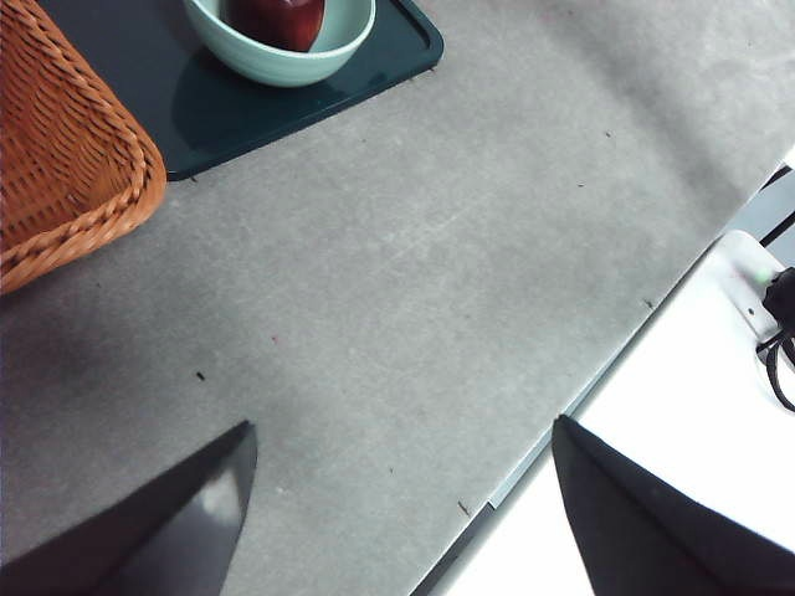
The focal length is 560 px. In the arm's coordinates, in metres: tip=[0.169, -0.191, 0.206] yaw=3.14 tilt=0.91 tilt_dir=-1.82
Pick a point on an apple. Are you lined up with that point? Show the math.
Apple: pixel (280, 24)
Spot straight below the gripper: (295, 540)
Offset right in the image ≈ -0.044 m
Offset up in the image ≈ 0.281 m
Image right, in the arm's axes = (cos(yaw), sin(yaw)) = (cos(3.14), sin(3.14)) = (-1.000, 0.002)
Image up, in the arm's axes = (-sin(yaw), cos(yaw)) = (-0.002, -1.000)
Move = offset right · image right + offset up · image up = -0.044 · (-1.000, 0.002) + 0.281 · (-0.002, -1.000) = (0.043, -0.281) m
Target = tip + move = (0.169, -0.191) + (0.043, -0.281) = (0.212, -0.472) m
Length of the move = √(0.043² + (-0.281)²) = 0.284 m
Lined up (within 0.02 m)? 0.284 ≥ 0.02, so no
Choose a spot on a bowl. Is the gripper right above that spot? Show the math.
Bowl: pixel (349, 19)
Spot straight below the gripper: (295, 540)
Offset right in the image ≈ -0.002 m
Offset up in the image ≈ 0.318 m
Image right, in the arm's axes = (cos(yaw), sin(yaw)) = (cos(3.14), sin(3.14)) = (-1.000, 0.002)
Image up, in the arm's axes = (-sin(yaw), cos(yaw)) = (-0.002, -1.000)
Move = offset right · image right + offset up · image up = -0.002 · (-1.000, 0.002) + 0.318 · (-0.002, -1.000) = (0.001, -0.318) m
Target = tip + move = (0.169, -0.191) + (0.001, -0.318) = (0.170, -0.509) m
Length of the move = √(0.001² + (-0.318)²) = 0.318 m
Lined up (within 0.02 m)? 0.318 ≥ 0.02, so no
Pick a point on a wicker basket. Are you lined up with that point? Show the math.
Wicker basket: pixel (81, 167)
Spot straight below the gripper: (295, 540)
Offset right in the image ≈ -0.130 m
Offset up in the image ≈ 0.168 m
Image right, in the arm's axes = (cos(yaw), sin(yaw)) = (cos(3.14), sin(3.14)) = (-1.000, 0.002)
Image up, in the arm's axes = (-sin(yaw), cos(yaw)) = (-0.002, -1.000)
Move = offset right · image right + offset up · image up = -0.130 · (-1.000, 0.002) + 0.168 · (-0.002, -1.000) = (0.130, -0.168) m
Target = tip + move = (0.169, -0.191) + (0.130, -0.168) = (0.299, -0.359) m
Length of the move = √(0.130² + (-0.168)²) = 0.212 m
Lined up (within 0.02 m)? 0.212 ≥ 0.02, so no
